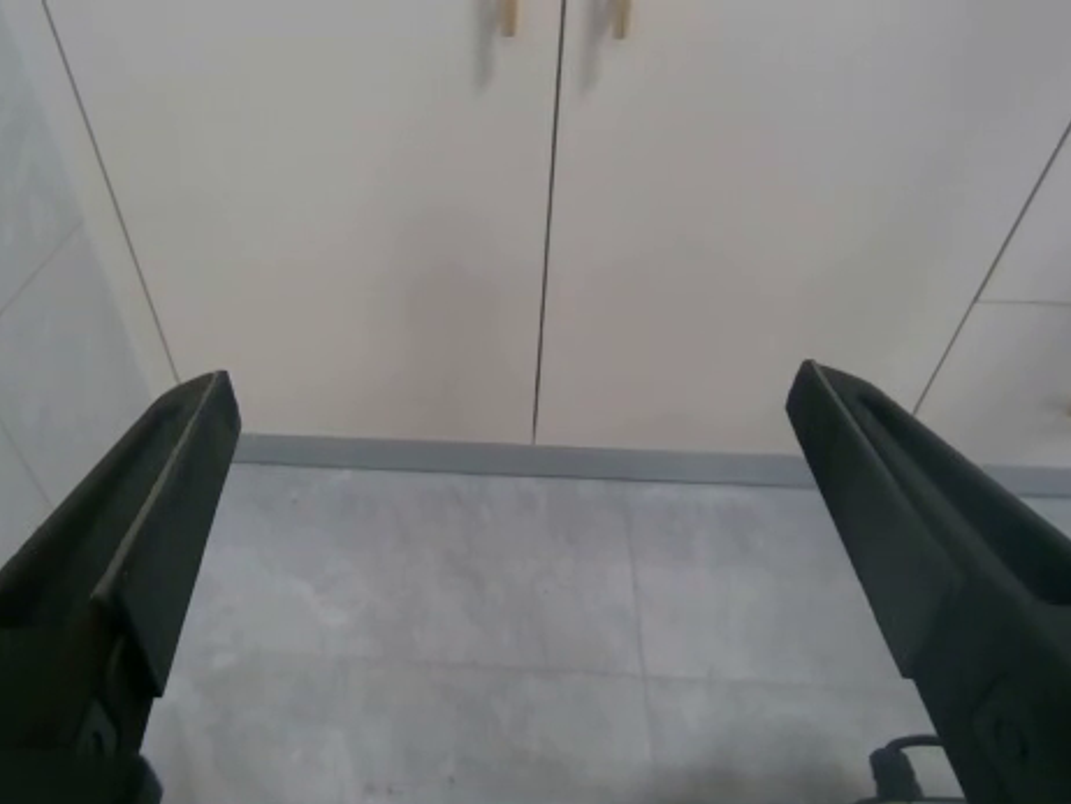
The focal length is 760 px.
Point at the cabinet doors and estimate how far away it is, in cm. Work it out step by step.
Pixel: (416, 209)
Edge pixels: (128, 221), (543, 221)
Span in the image = 543 - 128 = 415 px
Actual span ≈ 38.3 cm
Distance = focal length * actual span / span in the image = 760 * 38.3 / 415 = 70.1 cm
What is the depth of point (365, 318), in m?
0.766
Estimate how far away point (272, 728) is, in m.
0.734
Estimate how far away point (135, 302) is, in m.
0.763
